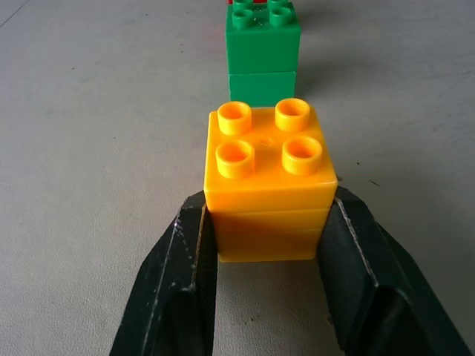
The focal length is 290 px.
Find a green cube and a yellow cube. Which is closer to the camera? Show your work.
Green cube: at (263, 48), depth ≈ 12.9 cm
Yellow cube: at (267, 186), depth ≈ 7.1 cm
Depths: 7.1 < 12.9
Closer to the camera: yellow cube
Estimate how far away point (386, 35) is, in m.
0.187
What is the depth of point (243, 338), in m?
0.081
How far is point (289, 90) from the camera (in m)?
0.142
